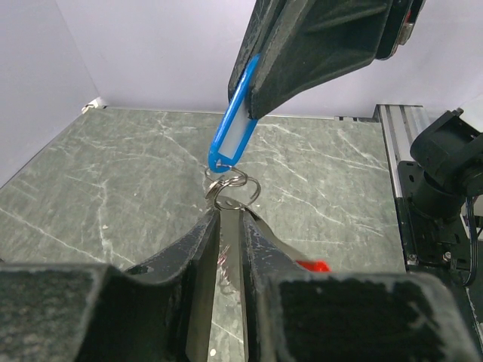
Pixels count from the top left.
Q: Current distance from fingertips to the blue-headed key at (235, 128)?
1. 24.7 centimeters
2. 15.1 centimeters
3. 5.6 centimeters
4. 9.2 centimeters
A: 3. 5.6 centimeters
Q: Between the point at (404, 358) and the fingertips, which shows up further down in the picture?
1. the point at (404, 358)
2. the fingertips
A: 1. the point at (404, 358)
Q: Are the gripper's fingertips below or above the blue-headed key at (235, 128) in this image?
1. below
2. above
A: 1. below
